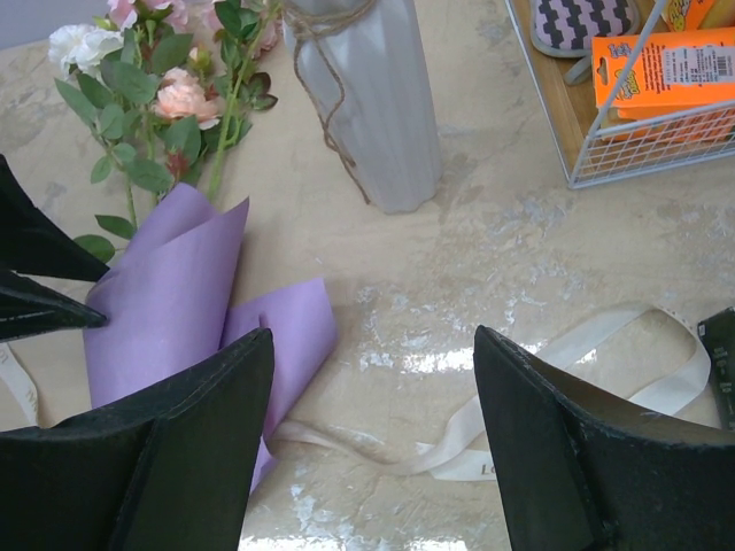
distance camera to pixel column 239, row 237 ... 0.43m
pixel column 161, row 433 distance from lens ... 0.07m
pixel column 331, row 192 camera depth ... 0.45m
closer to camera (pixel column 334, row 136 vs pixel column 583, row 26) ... Pixel column 334, row 136
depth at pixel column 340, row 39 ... 0.24m
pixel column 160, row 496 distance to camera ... 0.07m
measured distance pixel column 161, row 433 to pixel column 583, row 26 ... 0.47m
